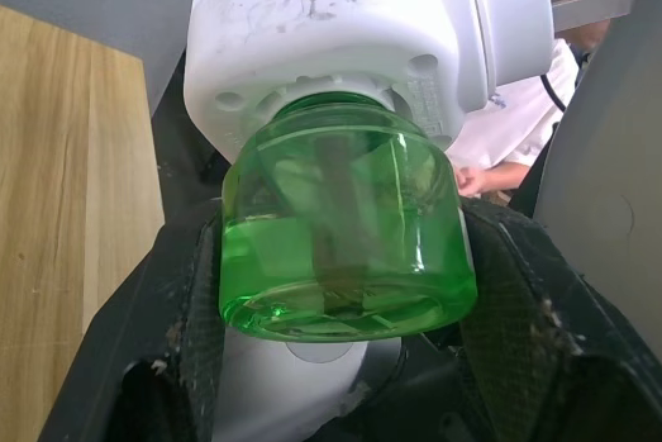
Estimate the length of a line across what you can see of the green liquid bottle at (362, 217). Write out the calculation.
Real size ≈ 3.6 cm
Opposite edges: (224, 217), (460, 217)
Apparent size = 460 - 224 = 236 px
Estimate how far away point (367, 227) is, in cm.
7.0
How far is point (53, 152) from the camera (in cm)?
32.5
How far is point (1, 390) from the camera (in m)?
0.200
